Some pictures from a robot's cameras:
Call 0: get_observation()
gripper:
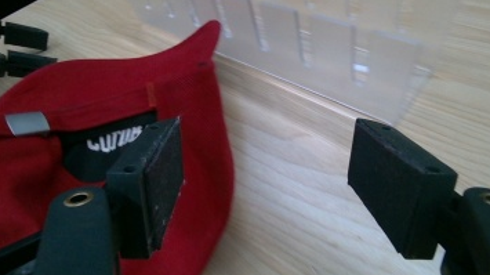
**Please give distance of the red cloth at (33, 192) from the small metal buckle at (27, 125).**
1.7 in

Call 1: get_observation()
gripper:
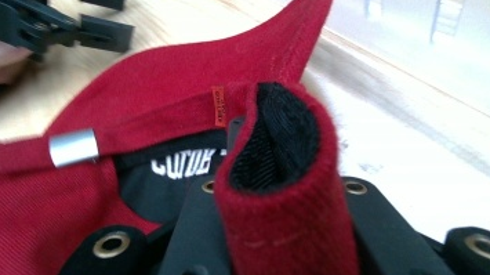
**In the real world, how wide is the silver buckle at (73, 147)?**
1.0 in

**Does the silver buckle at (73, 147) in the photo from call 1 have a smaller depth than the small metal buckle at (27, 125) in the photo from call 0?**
yes

